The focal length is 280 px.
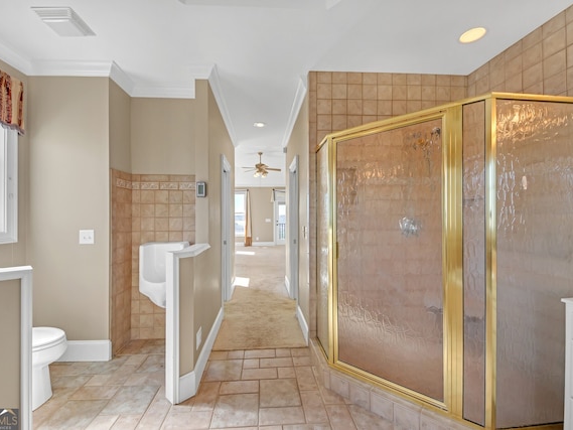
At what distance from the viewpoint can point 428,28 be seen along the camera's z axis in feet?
6.28

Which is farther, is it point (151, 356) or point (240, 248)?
point (240, 248)

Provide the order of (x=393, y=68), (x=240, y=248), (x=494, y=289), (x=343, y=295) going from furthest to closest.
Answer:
(x=240, y=248) → (x=393, y=68) → (x=343, y=295) → (x=494, y=289)

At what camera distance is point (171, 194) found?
2678 millimetres

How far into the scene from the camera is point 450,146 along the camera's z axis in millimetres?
1549

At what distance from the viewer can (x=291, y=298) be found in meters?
4.11

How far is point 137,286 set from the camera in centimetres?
261

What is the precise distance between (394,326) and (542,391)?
749 mm

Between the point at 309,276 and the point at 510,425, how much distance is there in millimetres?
1483

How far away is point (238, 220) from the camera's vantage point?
33.9 ft

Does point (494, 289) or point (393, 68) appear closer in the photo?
point (494, 289)

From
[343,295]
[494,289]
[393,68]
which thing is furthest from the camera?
[393,68]

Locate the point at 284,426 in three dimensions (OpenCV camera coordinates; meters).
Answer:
(-0.01, 1.24, 1.62)

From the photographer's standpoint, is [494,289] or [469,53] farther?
[469,53]

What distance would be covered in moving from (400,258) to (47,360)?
239cm

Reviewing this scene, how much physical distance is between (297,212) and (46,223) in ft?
8.23

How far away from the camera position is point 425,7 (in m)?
1.72

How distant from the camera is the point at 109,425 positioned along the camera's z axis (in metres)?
1.59

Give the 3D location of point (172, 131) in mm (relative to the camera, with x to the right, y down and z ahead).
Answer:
(-1124, -823, 2680)

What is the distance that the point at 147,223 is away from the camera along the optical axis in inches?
104

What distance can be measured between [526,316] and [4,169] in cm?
354

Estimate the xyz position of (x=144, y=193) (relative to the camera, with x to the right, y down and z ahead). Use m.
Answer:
(-1.39, -0.21, 2.65)

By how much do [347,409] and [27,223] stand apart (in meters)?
2.81
